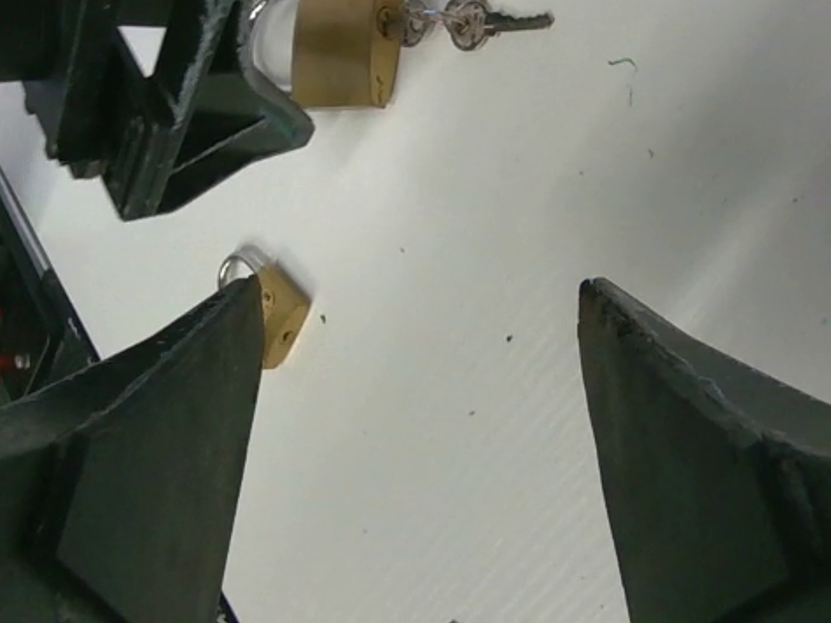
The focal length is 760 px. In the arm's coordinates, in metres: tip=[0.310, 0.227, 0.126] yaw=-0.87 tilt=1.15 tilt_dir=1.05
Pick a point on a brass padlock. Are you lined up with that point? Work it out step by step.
Brass padlock: at (284, 300)
Spot straight below the gripper: (649, 300)
Gap right in the image: about -0.167 m
Gap up in the image: about 0.002 m
Image right, in the arm's axes = (cos(yaw), sin(yaw)) = (cos(-0.87), sin(-0.87)) = (0.645, -0.764)
Image up, in the arm's axes = (-sin(yaw), cos(yaw)) = (0.764, 0.645)
Move = gap right * image right + gap up * image up = -0.167 * (0.645, -0.764) + 0.002 * (0.764, 0.645) = (-0.106, 0.129) m
Target = tip + move = (0.310, 0.227) + (-0.106, 0.129) = (0.204, 0.356) m
Length of the move = sqrt((-0.106)^2 + 0.129^2) = 0.167 m
Lined up (within 0.02 m)? 0.167 >= 0.02, so no
